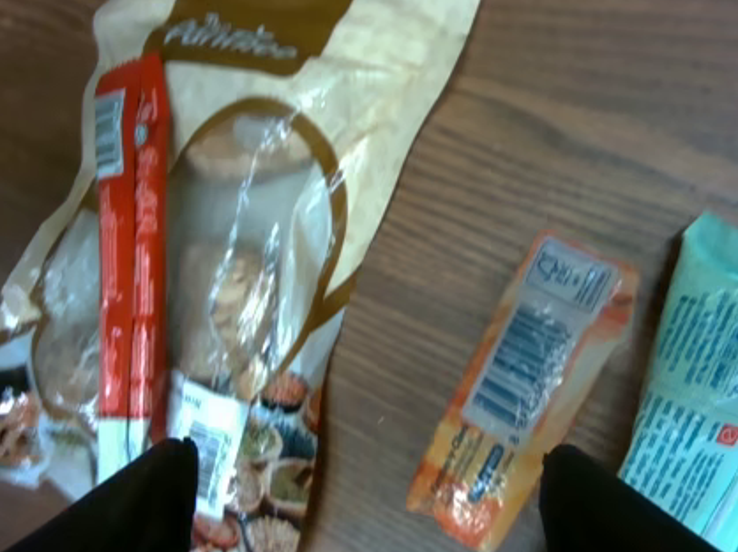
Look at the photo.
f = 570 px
Input: If air were blown at the snack pouch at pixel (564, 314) from the outside inward toward the photo's middle, which way would the snack pouch be pushed, right or left?
(A) right
(B) left
Output: (B) left
Input: If this photo were rotated a quarter turn counterclockwise, would the snack pouch end up above or below the barcode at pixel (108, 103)?
(A) below
(B) above
Output: (B) above
Input: Trimming the image upward from its lower edge, which of the snack pouch or the barcode is the last to be trimmed off?
(A) the barcode
(B) the snack pouch
Output: (A) the barcode
